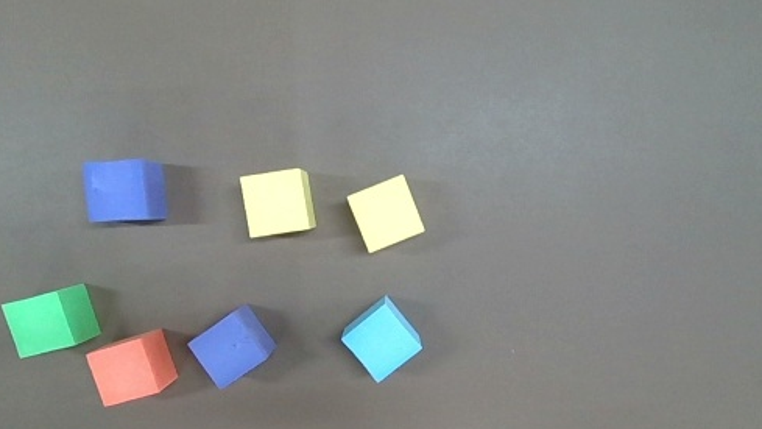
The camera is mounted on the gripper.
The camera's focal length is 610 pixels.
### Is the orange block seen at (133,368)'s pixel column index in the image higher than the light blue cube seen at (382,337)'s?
no

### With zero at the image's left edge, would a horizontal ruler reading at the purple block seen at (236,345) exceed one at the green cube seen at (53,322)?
yes

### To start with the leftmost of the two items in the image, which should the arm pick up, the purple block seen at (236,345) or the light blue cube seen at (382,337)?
the purple block

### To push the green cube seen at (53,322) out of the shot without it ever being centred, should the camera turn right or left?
right

